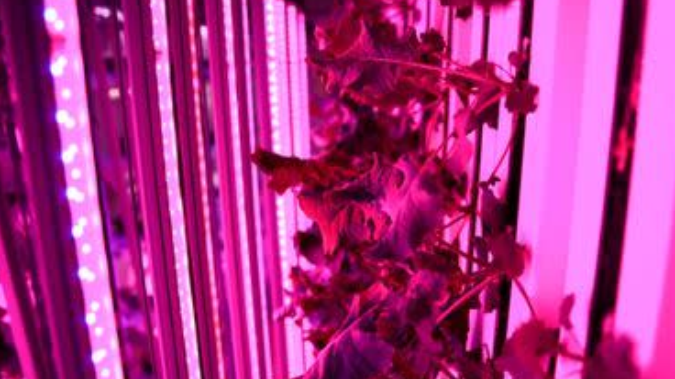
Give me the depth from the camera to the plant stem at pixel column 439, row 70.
730 mm.
